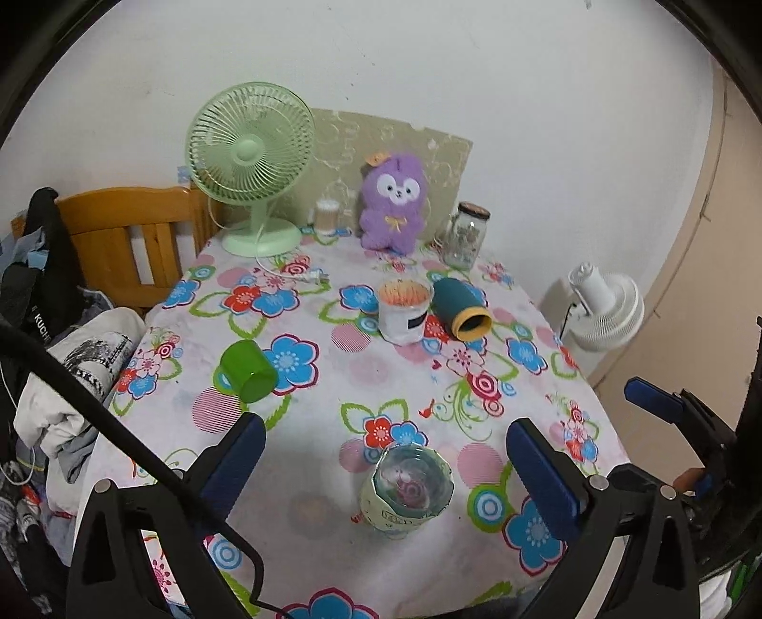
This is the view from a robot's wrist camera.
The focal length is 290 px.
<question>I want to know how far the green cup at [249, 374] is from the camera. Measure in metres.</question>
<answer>0.264m</answer>
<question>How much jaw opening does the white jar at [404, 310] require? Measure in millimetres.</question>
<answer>64mm</answer>
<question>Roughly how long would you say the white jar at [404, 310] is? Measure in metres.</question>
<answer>0.096m</answer>
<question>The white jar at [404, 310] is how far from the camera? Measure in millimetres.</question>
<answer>358mm</answer>
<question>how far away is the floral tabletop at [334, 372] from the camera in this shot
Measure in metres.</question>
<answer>0.349m</answer>
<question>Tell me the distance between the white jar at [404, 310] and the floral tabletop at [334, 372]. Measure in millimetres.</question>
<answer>114mm</answer>
